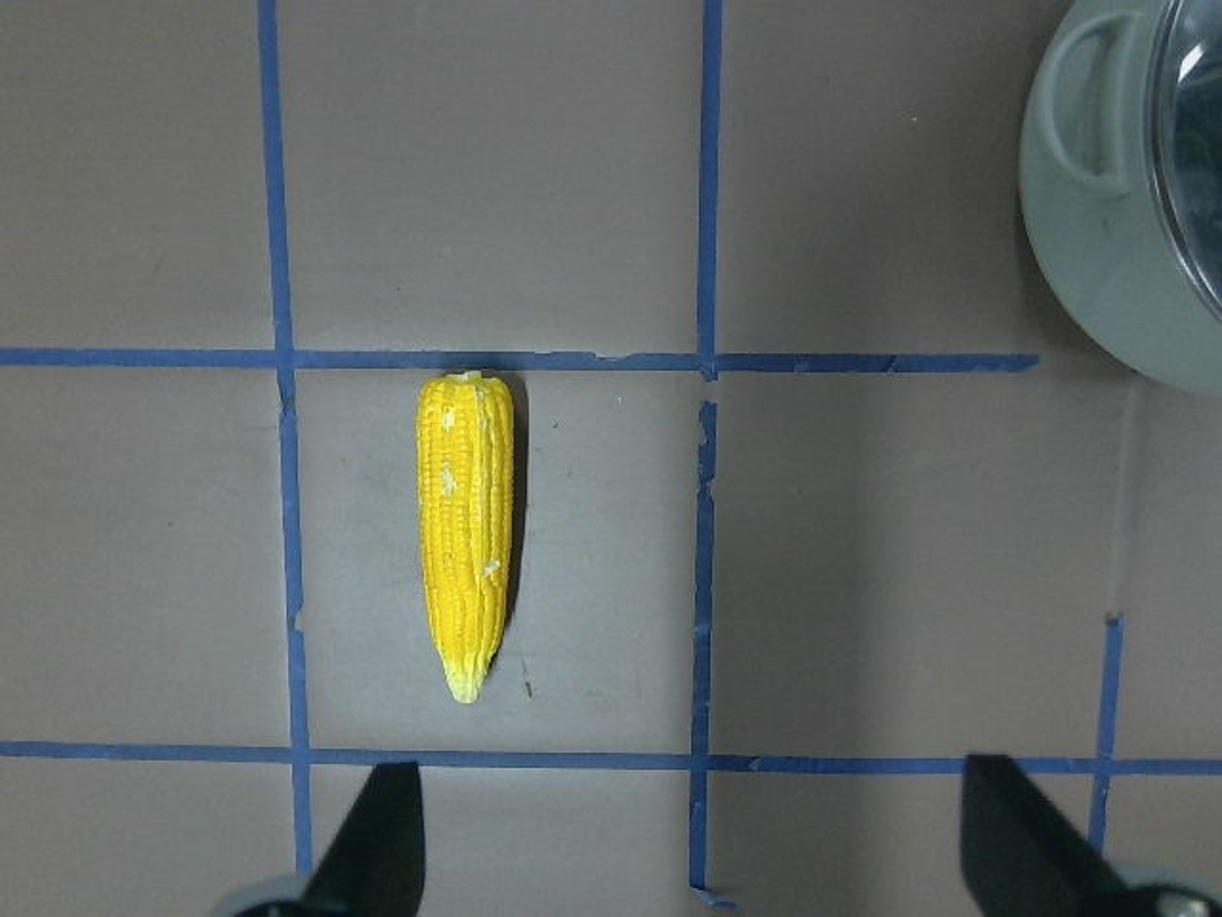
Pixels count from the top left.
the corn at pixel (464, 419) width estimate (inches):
1.9
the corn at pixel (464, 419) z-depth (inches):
17.9
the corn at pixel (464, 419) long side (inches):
7.2
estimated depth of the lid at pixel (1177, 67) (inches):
13.5
